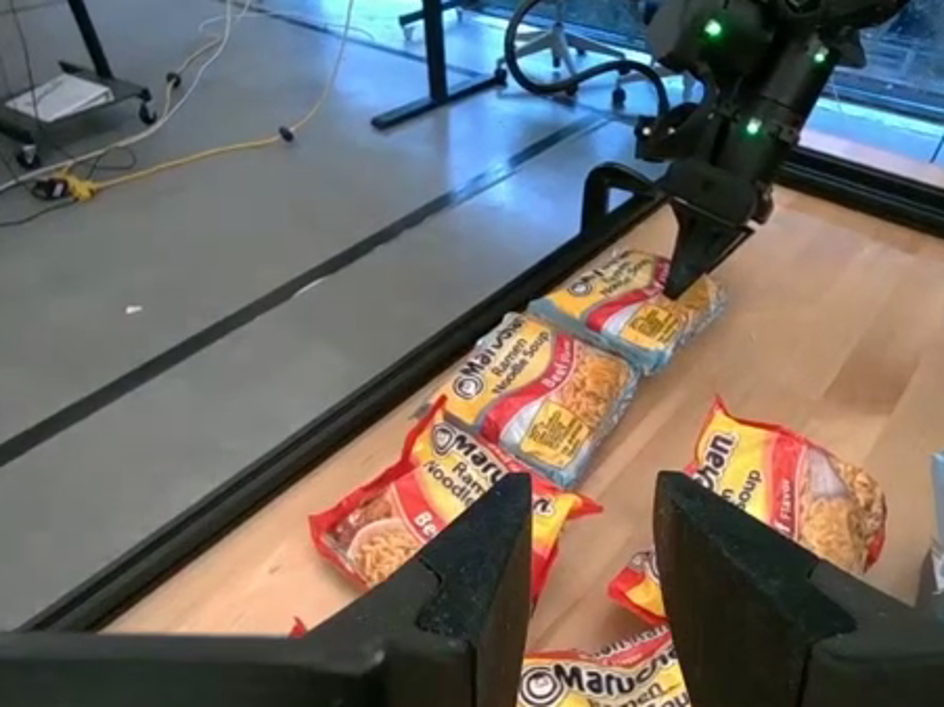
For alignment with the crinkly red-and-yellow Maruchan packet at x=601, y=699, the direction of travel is right.
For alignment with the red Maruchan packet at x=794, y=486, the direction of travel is right.
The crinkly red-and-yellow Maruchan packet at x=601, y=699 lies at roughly 30.4 centimetres from the camera.
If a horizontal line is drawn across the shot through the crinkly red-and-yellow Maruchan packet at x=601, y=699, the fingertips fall above it.
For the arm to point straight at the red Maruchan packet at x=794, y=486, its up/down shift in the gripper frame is 12.8 centimetres down.
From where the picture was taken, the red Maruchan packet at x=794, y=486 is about 37.4 centimetres away.
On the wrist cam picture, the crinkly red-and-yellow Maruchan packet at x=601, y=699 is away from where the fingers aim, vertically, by 18.5 centimetres down.
